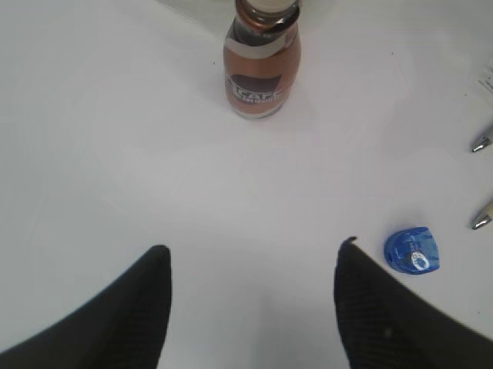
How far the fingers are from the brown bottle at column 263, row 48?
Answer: 15.7 centimeters.
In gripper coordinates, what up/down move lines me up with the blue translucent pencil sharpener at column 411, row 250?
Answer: Down 9.8 centimeters.
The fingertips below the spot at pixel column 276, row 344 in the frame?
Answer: No.
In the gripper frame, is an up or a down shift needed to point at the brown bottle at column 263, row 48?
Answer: Up.
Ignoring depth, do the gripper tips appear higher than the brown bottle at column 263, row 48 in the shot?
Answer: No.
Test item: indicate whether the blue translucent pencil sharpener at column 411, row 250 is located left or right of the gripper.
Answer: Right.
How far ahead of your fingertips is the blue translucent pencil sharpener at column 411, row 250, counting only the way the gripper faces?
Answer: 16.6 centimeters.
